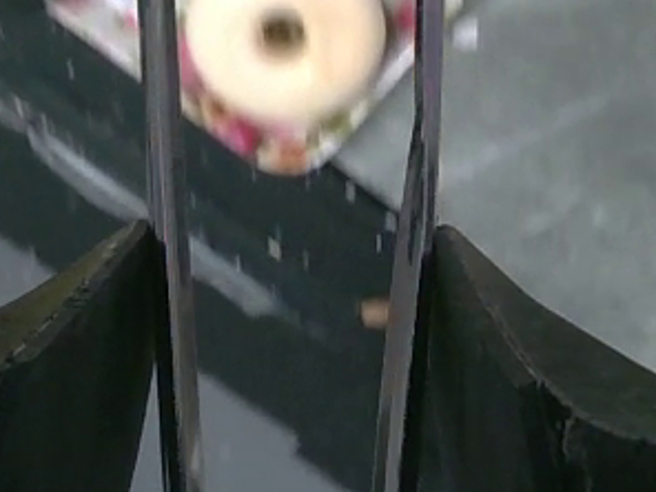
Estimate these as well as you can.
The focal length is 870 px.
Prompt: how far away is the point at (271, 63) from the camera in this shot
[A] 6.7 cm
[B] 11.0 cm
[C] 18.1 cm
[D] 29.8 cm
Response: D

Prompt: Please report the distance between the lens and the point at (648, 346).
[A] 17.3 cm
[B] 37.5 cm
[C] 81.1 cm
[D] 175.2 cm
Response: B

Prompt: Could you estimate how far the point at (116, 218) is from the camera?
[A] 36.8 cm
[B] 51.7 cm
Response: A

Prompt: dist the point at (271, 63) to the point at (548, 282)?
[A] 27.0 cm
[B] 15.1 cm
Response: B

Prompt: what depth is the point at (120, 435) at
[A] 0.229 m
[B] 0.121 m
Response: B

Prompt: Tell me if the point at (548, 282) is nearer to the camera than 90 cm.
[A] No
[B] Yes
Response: B

